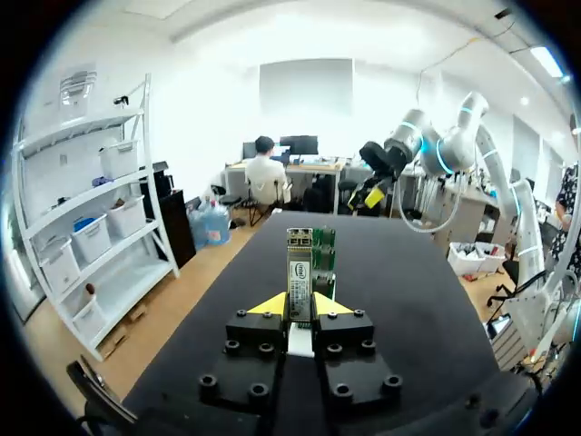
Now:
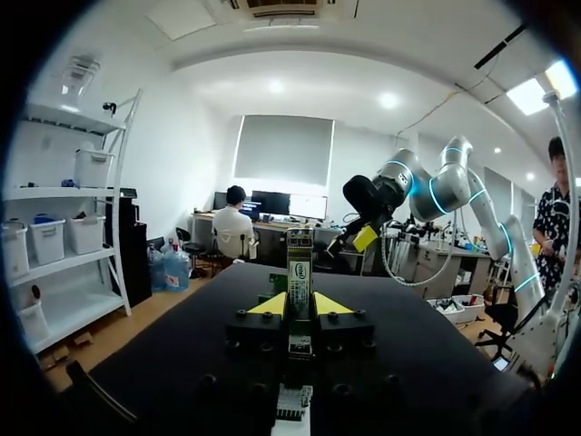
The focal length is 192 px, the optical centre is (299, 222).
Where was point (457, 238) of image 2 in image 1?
[483, 183]
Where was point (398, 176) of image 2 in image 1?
[407, 139]
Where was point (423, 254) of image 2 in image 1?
[449, 196]
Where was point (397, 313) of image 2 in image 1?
[409, 256]
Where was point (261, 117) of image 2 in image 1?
[278, 64]
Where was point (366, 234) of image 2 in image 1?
[375, 194]
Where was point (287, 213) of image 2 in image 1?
[316, 153]
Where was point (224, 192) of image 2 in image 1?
[252, 142]
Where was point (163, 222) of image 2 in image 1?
[198, 184]
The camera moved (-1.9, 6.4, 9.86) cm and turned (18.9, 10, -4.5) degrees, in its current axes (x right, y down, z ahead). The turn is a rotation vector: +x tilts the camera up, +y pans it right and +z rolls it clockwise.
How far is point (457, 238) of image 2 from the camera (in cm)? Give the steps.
In image 1: (483, 183)
Lens distortion: too large to triangulate
Depth by eye ~ 225.5 cm
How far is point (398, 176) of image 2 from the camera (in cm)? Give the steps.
In image 1: (407, 139)
Lens distortion: too large to triangulate
Depth by eye ~ 40.0 cm
